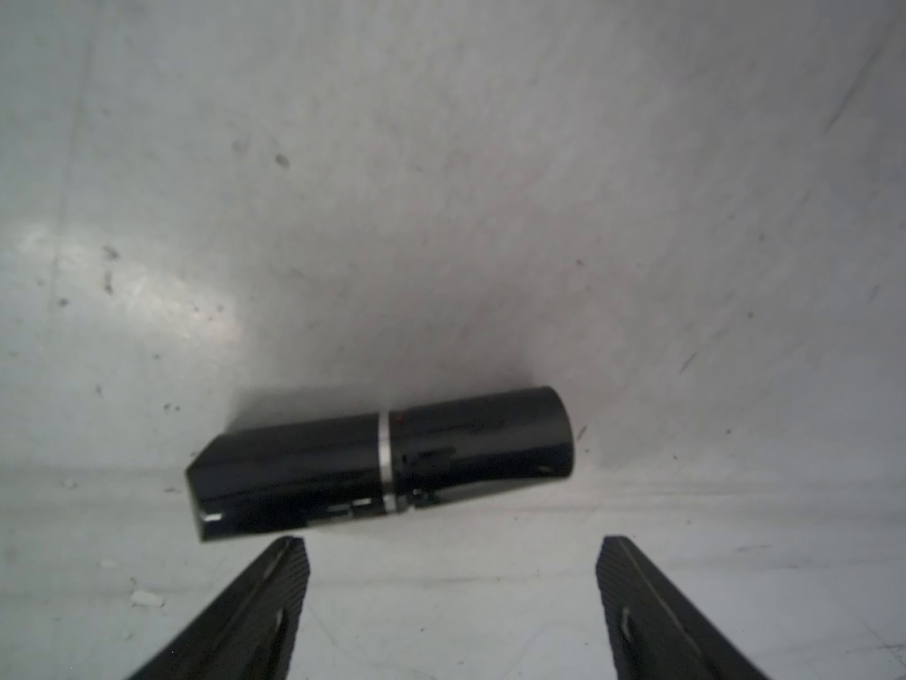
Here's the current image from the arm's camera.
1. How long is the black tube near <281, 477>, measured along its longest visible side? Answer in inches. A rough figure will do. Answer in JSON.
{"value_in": 3}
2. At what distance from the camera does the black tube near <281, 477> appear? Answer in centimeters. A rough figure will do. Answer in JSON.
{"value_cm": 8}
